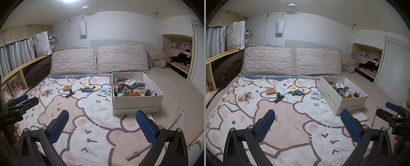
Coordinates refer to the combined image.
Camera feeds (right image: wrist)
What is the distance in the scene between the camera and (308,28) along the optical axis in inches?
42.97

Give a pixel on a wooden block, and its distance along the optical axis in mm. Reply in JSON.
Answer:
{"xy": [271, 90], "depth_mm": 521}

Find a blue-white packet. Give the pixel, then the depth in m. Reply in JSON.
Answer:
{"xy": [315, 94], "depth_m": 0.552}

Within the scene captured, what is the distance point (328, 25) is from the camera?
1097 mm

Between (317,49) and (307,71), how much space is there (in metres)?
0.36

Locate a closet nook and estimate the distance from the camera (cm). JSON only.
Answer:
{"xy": [368, 64], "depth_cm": 115.3}

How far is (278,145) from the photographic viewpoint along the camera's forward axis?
222mm

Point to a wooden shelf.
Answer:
(213,60)

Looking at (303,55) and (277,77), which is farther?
(303,55)

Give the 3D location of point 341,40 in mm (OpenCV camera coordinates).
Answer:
(701, -984, 1287)

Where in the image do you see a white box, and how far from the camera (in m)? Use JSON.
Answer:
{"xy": [349, 102], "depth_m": 0.380}

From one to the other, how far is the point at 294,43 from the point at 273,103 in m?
1.15

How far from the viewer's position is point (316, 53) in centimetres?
96.3

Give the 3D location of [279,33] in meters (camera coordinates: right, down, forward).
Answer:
(-0.453, -0.874, 0.986)

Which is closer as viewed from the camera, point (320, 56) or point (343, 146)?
point (343, 146)

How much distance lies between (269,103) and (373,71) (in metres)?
1.63

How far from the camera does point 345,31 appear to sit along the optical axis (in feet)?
3.90

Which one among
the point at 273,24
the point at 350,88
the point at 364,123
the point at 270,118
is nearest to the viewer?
the point at 270,118

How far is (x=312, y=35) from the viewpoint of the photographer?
1.18 m

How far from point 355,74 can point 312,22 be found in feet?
3.95

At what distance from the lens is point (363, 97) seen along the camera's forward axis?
40.4cm

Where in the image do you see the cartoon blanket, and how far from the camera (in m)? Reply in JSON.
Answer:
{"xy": [285, 122], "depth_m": 0.328}

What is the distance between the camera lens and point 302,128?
1.031 ft
